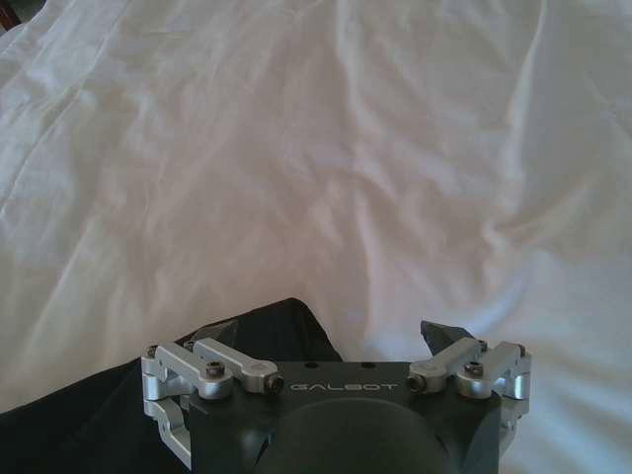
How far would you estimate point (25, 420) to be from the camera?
273 mm

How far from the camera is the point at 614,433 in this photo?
0.212 metres

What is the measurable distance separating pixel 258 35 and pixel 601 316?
20.35 inches

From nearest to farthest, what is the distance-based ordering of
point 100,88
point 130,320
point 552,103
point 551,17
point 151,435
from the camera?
point 151,435
point 130,320
point 552,103
point 551,17
point 100,88

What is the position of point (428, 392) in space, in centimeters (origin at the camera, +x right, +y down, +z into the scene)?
(3.7, 4.8, 12.2)

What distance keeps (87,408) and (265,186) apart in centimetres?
23.8

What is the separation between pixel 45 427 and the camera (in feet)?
0.886

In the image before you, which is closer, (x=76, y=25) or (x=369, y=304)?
(x=369, y=304)

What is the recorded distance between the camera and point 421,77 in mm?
425

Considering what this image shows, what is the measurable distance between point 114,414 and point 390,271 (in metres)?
0.228

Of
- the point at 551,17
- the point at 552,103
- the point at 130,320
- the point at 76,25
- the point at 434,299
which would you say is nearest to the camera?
the point at 434,299

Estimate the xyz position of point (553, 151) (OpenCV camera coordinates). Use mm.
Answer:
(212, -78, 336)

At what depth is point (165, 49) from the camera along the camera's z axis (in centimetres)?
57.6

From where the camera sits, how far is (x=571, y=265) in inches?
10.68

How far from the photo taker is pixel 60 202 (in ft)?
1.381

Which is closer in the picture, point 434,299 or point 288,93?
point 434,299

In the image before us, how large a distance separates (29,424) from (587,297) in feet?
1.295

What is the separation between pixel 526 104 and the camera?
0.373m

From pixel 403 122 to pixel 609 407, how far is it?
29.0cm

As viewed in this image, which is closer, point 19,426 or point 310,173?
point 19,426

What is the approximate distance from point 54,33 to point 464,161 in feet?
2.616

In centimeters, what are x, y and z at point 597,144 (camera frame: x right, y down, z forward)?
(24.6, -8.2, 33.0)

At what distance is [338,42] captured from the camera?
1.604ft
